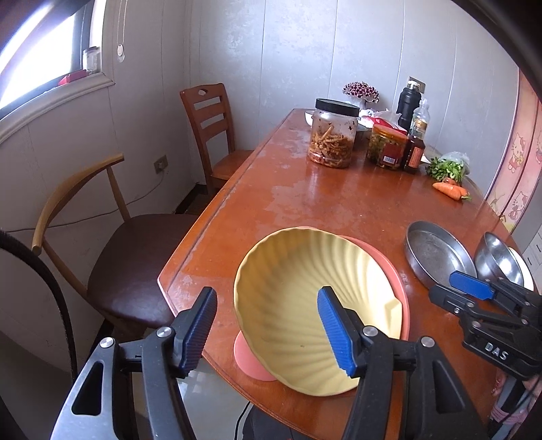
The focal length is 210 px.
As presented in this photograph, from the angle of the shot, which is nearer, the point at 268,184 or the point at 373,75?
the point at 268,184

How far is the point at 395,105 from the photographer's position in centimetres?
87.1

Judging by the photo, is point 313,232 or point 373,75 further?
point 373,75

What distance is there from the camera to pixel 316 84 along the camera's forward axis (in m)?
0.917

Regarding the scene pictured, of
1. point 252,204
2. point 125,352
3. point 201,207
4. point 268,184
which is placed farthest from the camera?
point 201,207

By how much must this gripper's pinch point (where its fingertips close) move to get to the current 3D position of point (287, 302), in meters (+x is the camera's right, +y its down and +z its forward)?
(0.015, 0.019, 0.030)

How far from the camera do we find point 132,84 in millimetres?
590

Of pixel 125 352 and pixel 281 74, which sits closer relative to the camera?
pixel 125 352

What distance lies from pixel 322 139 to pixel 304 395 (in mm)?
412

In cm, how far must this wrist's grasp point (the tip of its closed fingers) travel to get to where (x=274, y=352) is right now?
4.3

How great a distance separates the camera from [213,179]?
3.419 feet

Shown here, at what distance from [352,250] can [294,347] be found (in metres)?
0.113

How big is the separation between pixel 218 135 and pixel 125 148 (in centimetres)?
64.3

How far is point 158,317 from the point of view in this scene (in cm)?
46.6

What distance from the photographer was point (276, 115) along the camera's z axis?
3.593 feet

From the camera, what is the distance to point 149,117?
2.647 feet

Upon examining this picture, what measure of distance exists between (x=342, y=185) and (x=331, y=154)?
8.7 centimetres

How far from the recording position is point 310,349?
0.134m

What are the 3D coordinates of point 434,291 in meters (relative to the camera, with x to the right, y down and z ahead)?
(0.149, 0.050, 0.139)

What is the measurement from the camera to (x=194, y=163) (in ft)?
4.500

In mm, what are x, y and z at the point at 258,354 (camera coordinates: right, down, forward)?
(-6, 67, 105)

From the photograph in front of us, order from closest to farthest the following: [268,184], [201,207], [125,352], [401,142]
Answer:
[125,352]
[268,184]
[401,142]
[201,207]

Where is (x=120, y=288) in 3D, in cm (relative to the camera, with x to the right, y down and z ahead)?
(-45.2, 15.9, 49.9)

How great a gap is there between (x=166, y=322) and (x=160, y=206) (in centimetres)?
85.6

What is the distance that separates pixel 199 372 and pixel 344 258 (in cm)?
84.4

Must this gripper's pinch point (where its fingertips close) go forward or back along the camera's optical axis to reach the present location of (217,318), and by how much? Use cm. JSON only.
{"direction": "forward", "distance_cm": 3.8}

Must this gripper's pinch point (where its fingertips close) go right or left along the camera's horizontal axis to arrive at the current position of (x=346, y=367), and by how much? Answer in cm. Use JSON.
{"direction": "right", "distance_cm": 3.0}
